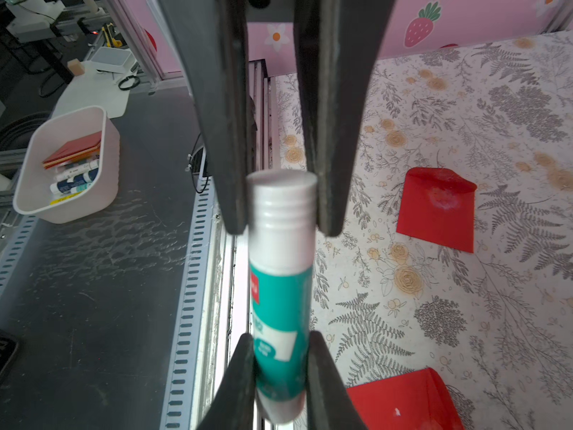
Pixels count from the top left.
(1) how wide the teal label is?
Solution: 17 mm
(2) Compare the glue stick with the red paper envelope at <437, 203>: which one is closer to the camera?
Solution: the glue stick
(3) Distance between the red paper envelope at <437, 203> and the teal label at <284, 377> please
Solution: 407 mm
